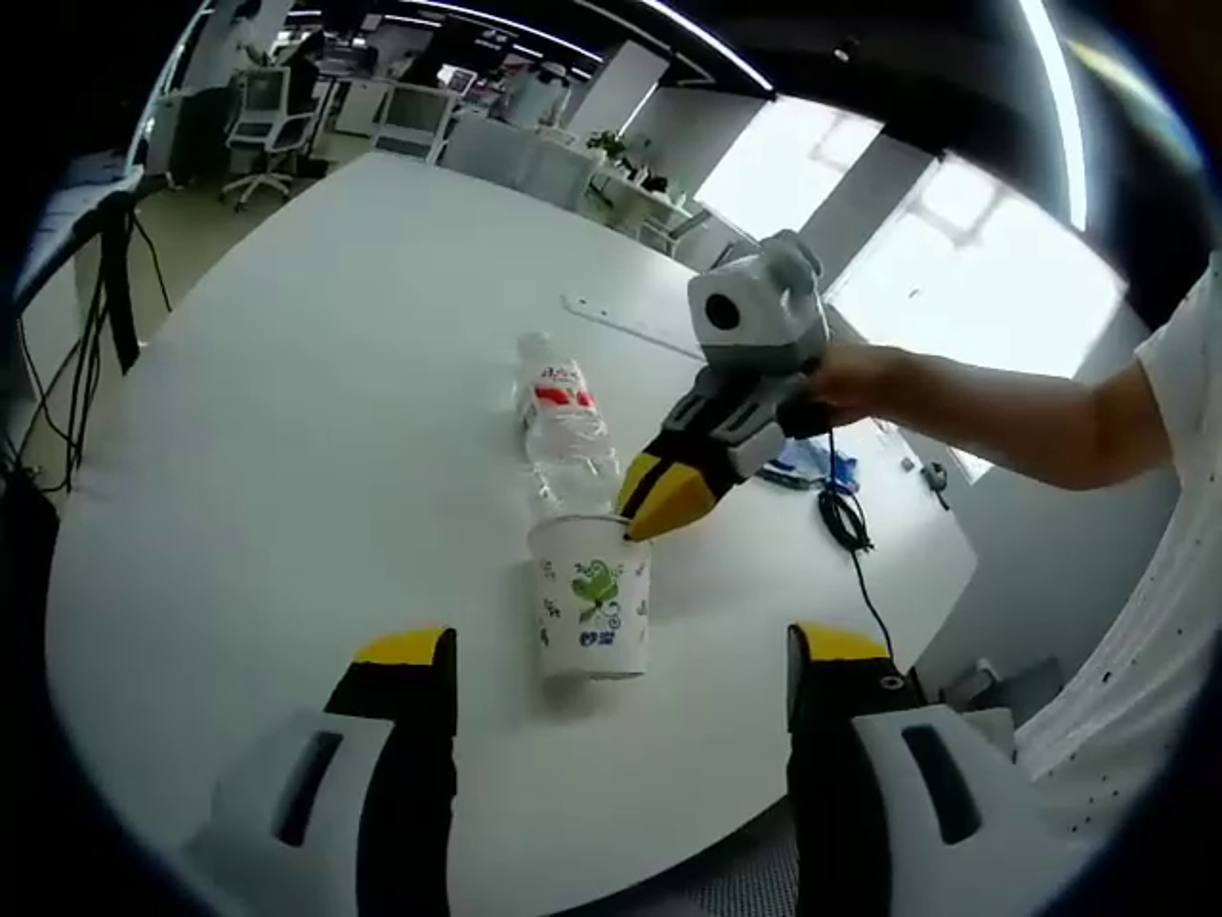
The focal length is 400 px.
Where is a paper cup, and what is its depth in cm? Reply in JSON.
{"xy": [592, 574], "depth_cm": 19.1}
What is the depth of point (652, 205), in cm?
314.1
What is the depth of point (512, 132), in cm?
81.1
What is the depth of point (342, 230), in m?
0.359
